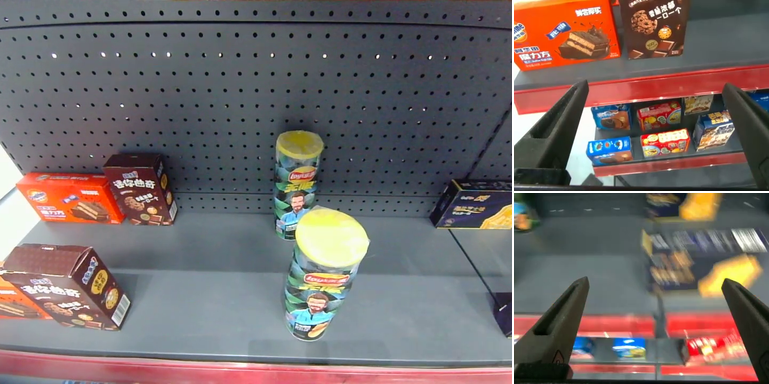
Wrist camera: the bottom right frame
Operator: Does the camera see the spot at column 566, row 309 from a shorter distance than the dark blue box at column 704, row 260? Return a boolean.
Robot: True
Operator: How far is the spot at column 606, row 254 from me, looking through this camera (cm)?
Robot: 35.9 cm
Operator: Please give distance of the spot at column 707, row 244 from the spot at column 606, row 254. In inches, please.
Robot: 8.3 in
